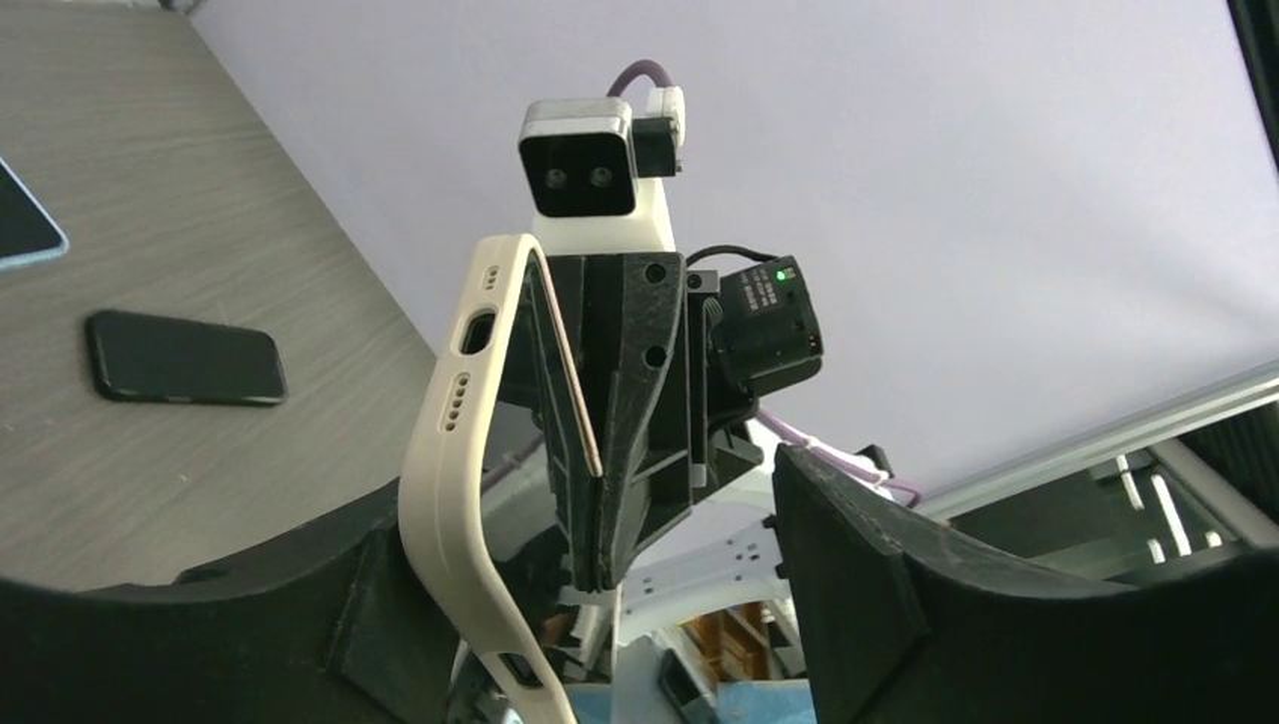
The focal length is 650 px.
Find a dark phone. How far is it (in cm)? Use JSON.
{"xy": [166, 361], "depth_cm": 52.1}
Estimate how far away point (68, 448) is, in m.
0.444
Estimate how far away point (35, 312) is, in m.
0.464
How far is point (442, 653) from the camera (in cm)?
11.0
